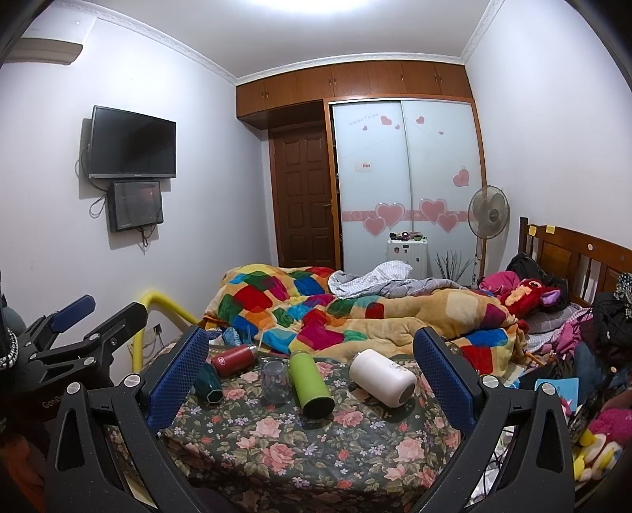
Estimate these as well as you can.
[request] Let me know the depth of the spot at (397, 230). Use a full sentence.
[reply] The depth at the spot at (397, 230) is 2.24 m.
[request] In terms of distance to the camera, which is greater: the spot at (174, 279) or the spot at (322, 121)? Use a full sentence.
[reply] Comparing the spot at (322, 121) and the spot at (174, 279), the more distant object is the spot at (322, 121).
[request] Please estimate how far the spot at (128, 176) lies from the spot at (296, 187). Use a full sentence.
[reply] In the real scene, the spot at (128, 176) and the spot at (296, 187) are separated by 2.19 m, point to point.
[request] What's the z-distance of the spot at (296, 187) from the camera? Use a full sentence.
[reply] The range from the camera to the spot at (296, 187) is 3.03 m.
